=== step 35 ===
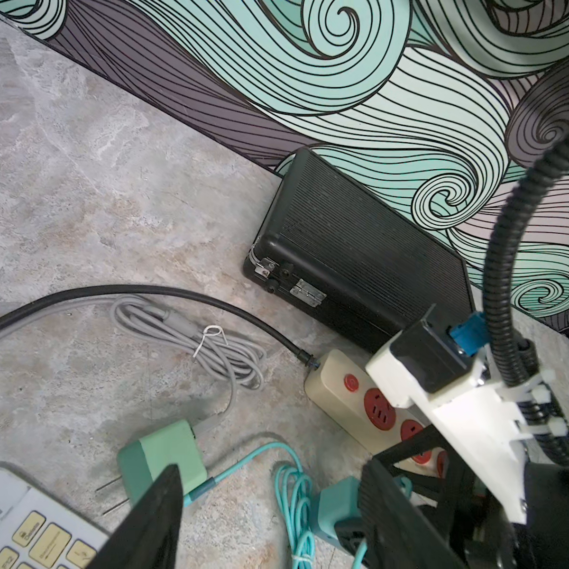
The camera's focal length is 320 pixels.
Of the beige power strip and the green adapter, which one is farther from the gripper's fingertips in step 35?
the beige power strip
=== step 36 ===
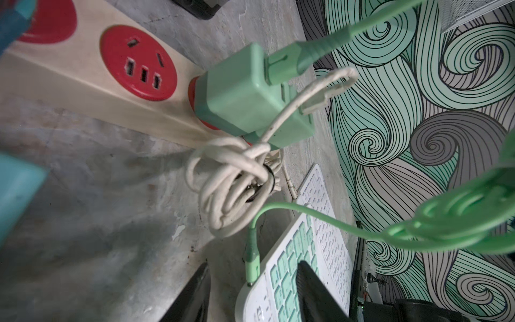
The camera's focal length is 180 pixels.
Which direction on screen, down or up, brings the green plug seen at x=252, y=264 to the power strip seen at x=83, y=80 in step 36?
up
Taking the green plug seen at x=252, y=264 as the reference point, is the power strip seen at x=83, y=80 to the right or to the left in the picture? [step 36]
left
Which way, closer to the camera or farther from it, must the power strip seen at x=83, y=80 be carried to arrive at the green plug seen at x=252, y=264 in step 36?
farther
